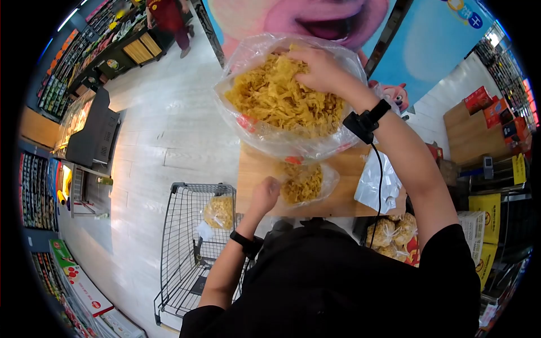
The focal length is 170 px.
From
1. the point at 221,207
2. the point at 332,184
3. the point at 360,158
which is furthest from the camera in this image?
the point at 221,207

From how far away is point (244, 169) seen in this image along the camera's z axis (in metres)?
0.724

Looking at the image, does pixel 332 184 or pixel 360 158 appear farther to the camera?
pixel 360 158

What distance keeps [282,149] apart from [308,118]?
0.356 feet

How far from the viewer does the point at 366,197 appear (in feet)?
2.267

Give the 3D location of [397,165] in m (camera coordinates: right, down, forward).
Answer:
(0.216, -0.009, 0.263)

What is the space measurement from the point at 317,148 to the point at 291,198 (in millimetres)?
319

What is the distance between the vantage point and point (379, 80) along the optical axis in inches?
20.35

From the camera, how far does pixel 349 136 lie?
36.3 centimetres

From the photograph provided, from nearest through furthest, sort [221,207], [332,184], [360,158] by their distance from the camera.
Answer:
[332,184] → [360,158] → [221,207]

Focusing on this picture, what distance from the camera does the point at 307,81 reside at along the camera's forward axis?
0.975ft

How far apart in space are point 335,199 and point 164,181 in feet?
5.427

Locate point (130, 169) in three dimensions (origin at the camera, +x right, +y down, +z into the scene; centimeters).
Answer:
(-193.9, -1.5, 163.7)

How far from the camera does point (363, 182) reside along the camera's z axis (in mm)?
700

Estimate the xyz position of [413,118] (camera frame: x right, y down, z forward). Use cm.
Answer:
(179.2, -69.3, 173.0)

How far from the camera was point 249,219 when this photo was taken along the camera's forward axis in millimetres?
428

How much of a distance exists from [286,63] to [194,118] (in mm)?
1631

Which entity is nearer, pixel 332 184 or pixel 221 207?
pixel 332 184

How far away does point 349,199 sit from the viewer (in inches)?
28.09

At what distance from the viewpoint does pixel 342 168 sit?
0.726 m

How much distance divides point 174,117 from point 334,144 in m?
1.938

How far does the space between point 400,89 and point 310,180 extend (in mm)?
560
